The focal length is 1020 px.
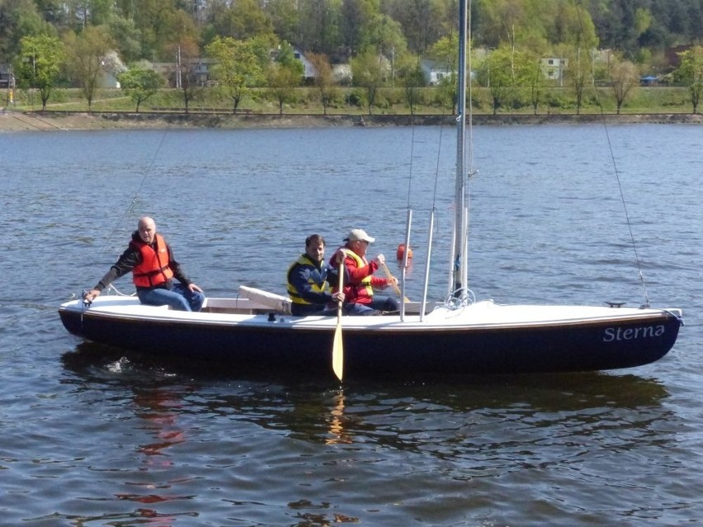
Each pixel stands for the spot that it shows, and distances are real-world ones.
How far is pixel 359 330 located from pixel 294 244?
38.0 ft

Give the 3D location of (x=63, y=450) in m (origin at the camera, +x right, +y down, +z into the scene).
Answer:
(-2.83, 1.84, 10.04)

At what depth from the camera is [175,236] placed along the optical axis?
24266mm

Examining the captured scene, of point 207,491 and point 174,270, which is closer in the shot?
point 207,491

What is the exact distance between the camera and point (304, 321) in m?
11.7

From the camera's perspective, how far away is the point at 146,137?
72.2 m

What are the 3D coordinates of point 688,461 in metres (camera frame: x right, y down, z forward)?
(3.19, 1.87, 9.70)

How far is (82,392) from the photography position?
11.9 meters

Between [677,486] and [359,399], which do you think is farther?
[359,399]

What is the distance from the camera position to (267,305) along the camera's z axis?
12.6m

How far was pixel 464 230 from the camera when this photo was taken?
1206cm

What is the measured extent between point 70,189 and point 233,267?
17.4 metres

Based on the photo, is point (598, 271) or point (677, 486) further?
point (598, 271)

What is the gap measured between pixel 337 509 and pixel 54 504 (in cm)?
243

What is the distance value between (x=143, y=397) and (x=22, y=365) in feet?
7.50

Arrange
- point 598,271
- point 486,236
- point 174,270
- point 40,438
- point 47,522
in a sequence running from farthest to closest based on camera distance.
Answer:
point 486,236 → point 598,271 → point 174,270 → point 40,438 → point 47,522

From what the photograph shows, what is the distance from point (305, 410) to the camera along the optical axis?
436 inches

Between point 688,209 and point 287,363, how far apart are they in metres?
19.5

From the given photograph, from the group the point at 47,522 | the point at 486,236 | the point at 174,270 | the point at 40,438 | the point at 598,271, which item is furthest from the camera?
the point at 486,236

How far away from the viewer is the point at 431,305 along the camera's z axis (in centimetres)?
1242

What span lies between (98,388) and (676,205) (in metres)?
21.4

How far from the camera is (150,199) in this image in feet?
106

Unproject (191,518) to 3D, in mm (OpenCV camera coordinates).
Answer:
(-1329, 2122, 8523)
